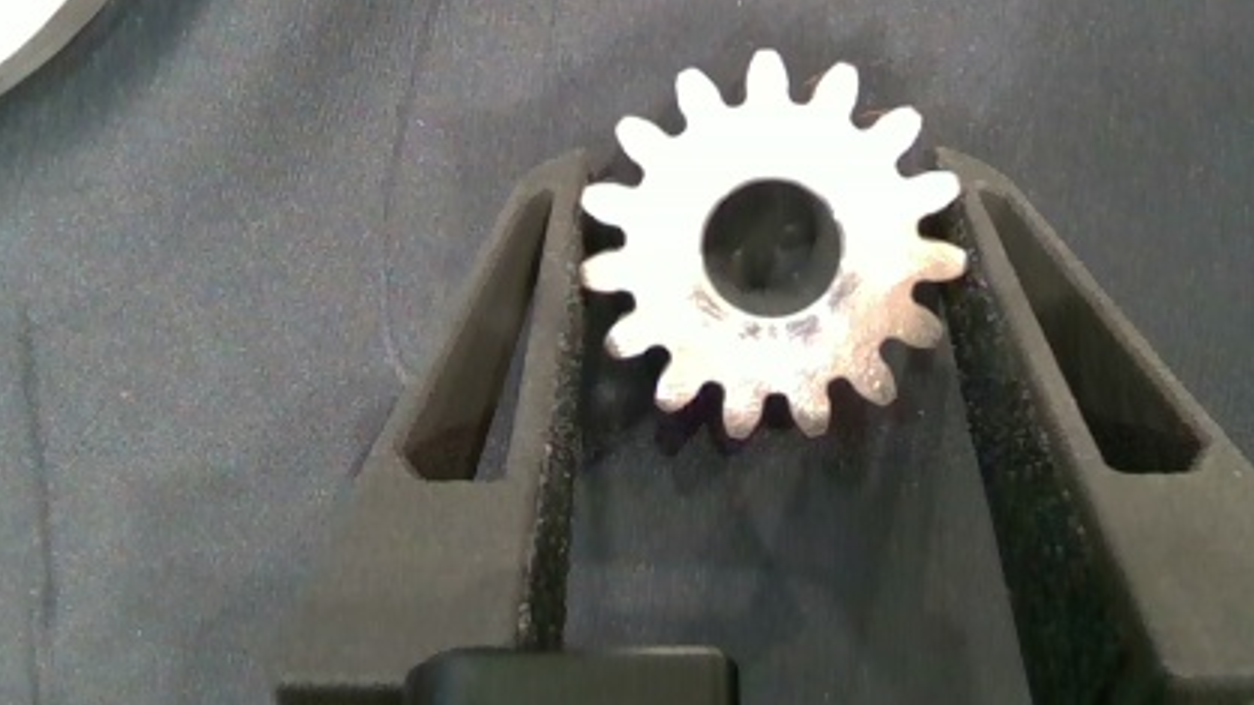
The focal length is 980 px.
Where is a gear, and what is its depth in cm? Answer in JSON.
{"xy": [778, 256], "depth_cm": 11.6}
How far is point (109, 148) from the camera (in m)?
0.130
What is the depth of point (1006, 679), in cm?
13.2
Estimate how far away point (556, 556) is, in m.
0.082
